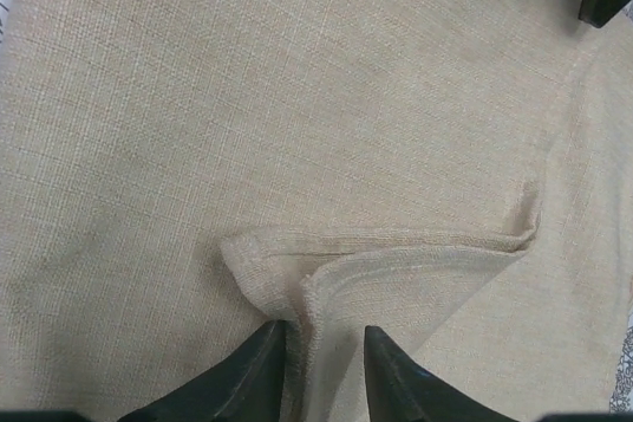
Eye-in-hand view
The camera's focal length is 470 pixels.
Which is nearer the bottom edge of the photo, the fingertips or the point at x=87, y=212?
the fingertips

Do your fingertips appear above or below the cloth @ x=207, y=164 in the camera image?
below

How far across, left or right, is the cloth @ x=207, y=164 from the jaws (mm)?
left by 39

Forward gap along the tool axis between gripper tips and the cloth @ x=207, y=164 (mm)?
46

